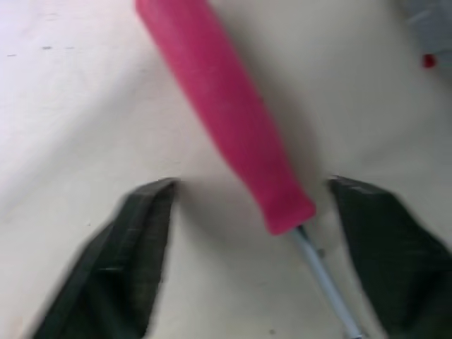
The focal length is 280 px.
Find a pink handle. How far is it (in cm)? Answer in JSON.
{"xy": [184, 27], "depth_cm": 7.5}
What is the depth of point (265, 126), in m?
0.08
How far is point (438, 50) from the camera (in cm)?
8.0
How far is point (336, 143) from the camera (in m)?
0.10
